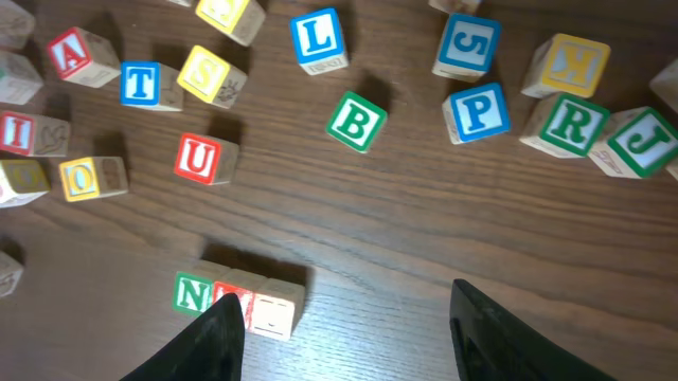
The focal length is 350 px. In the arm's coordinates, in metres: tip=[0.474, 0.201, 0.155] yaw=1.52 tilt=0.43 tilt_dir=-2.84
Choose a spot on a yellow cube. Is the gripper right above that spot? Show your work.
Yellow cube: at (210, 78)
Going straight down, the gripper lands at: (370, 230)
Offset right in the picture: about -0.108 m
Offset up in the picture: about 0.105 m
Picture right, in the arm's axes = (cos(yaw), sin(yaw)) = (cos(1.52), sin(1.52)) = (0.051, 0.999)
Picture up, in the arm's axes = (-sin(yaw), cos(yaw)) = (-0.999, 0.051)
Move = offset right * picture right + offset up * picture up = -0.108 * (0.051, 0.999) + 0.105 * (-0.999, 0.051) = (-0.110, -0.103) m
New position = tip + move = (0.474, 0.201) + (-0.110, -0.103) = (0.364, 0.098) m
Distance to move = sqrt((-0.110)^2 + (-0.103)^2) = 0.151 m
Lined up (within 0.02 m)? 0.151 >= 0.02, so no
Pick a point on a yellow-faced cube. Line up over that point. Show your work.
Yellow-faced cube: at (570, 58)
Going straight down, the gripper lands at: (370, 230)
Offset right in the picture: about 0.116 m
Offset up in the picture: about 0.108 m
Picture right, in the arm's axes = (cos(yaw), sin(yaw)) = (cos(1.52), sin(1.52)) = (0.051, 0.999)
Picture up, in the arm's axes = (-sin(yaw), cos(yaw)) = (-0.999, 0.051)
Move = offset right * picture right + offset up * picture up = 0.116 * (0.051, 0.999) + 0.108 * (-0.999, 0.051) = (-0.102, 0.121) m
New position = tip + move = (0.474, 0.201) + (-0.102, 0.121) = (0.372, 0.322) m
Distance to move = sqrt((-0.102)^2 + 0.121^2) = 0.158 m
Already lined up (within 0.02 m)? 0.158 >= 0.02, so no
